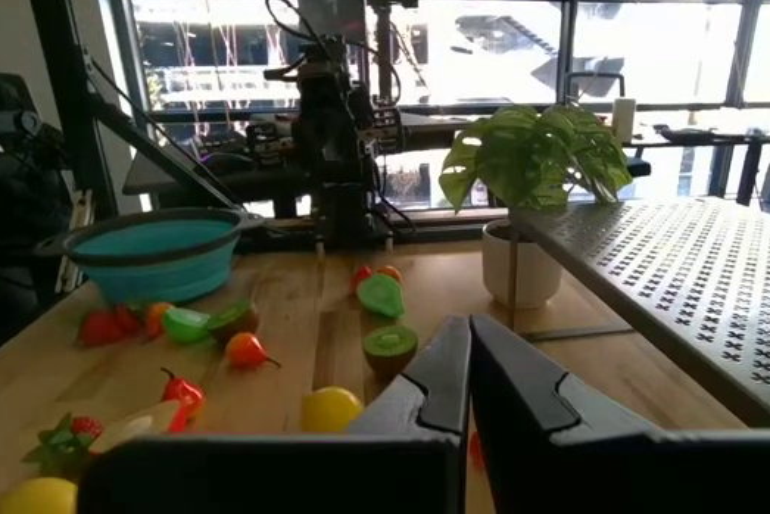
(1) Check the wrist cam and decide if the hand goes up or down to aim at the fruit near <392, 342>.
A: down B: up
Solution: A
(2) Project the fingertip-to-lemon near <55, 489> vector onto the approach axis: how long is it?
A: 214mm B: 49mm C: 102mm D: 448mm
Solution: C
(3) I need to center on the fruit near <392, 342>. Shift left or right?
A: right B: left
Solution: B
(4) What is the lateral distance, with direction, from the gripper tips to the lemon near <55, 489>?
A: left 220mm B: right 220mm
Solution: A
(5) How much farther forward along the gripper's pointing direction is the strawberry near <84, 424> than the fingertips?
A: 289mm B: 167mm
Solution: B
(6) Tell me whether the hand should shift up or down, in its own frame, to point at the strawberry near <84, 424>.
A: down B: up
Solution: A
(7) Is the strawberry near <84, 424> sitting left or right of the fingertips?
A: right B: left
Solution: B
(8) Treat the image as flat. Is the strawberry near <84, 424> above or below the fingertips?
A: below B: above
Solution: A
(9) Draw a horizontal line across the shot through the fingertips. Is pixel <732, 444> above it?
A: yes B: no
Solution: B
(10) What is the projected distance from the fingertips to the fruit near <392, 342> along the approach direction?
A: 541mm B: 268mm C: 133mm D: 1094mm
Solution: B
